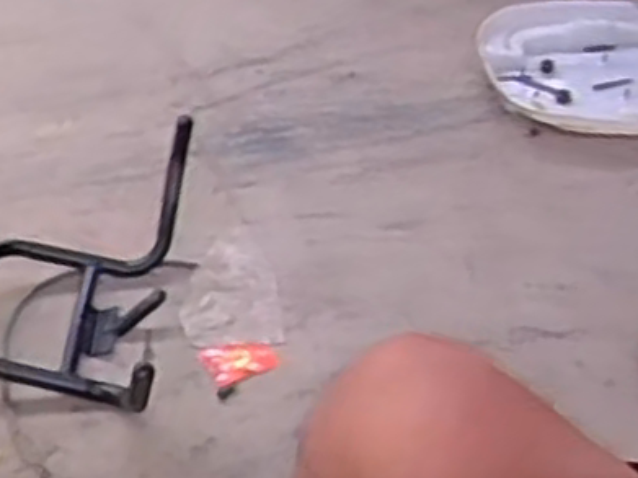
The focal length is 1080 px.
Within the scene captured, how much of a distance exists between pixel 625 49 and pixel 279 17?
0.496m

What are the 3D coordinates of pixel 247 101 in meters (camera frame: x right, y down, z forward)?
(-0.094, -0.180, 1.422)

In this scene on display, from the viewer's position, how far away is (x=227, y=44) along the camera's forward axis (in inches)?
59.93

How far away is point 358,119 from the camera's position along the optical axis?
1381 mm

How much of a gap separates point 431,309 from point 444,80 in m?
0.443

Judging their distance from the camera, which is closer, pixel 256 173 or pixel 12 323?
pixel 12 323

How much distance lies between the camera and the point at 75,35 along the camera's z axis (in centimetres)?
151.9

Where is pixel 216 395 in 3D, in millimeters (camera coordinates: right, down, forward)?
(-101, 153, 1058)

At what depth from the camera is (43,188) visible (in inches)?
48.88

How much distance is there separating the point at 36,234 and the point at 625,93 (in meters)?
0.794

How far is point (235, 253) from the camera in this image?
1.196m

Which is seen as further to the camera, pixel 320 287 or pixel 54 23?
pixel 54 23

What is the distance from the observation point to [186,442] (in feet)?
3.348

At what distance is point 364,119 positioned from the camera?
54.33 inches

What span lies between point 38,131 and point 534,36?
684 mm

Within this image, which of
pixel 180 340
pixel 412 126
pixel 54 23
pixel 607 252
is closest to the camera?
pixel 180 340

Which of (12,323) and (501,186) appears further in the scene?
(501,186)

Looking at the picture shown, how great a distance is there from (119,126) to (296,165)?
0.750 feet

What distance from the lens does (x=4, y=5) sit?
1.561 m

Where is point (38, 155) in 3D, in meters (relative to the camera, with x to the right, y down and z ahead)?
(-0.337, -0.100, 1.304)

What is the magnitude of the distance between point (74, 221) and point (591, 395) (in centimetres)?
59.2

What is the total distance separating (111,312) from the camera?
110.9 cm

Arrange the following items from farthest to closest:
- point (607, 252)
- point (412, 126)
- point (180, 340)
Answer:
point (412, 126) → point (607, 252) → point (180, 340)
